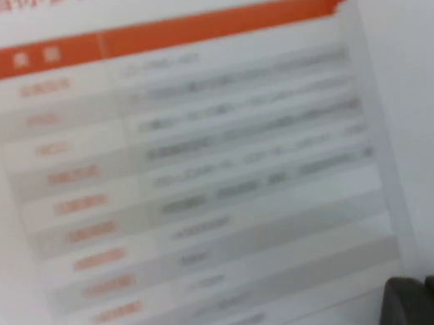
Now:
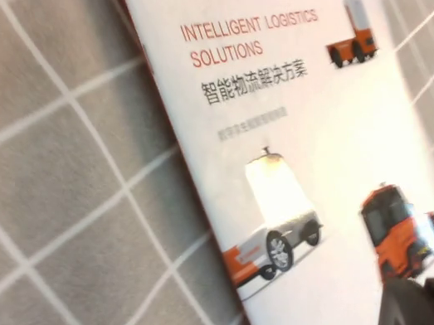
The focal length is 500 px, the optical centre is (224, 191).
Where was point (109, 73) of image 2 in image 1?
out of view
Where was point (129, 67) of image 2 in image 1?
out of view
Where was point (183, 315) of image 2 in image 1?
out of view
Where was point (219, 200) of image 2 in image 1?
out of view
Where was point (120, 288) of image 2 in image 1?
out of view
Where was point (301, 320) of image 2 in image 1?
out of view
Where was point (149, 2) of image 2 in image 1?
out of view
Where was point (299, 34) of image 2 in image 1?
out of view
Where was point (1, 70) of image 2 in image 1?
out of view
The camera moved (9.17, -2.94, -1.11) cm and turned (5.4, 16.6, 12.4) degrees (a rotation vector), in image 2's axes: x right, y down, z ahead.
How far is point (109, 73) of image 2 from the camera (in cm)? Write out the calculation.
Same point in image 1: out of view, so can't triangulate
Estimated depth: about 22.5 cm
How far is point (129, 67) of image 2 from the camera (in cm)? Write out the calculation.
Same point in image 1: out of view, so can't triangulate
Estimated depth: about 23.0 cm
